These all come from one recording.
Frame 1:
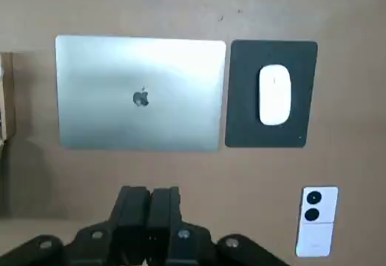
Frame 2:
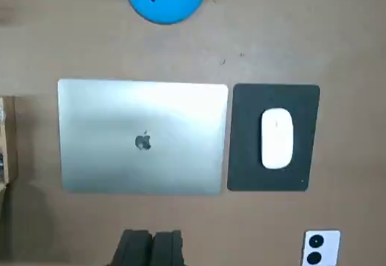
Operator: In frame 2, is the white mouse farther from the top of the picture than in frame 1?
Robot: yes
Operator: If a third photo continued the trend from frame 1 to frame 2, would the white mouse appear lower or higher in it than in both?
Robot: lower
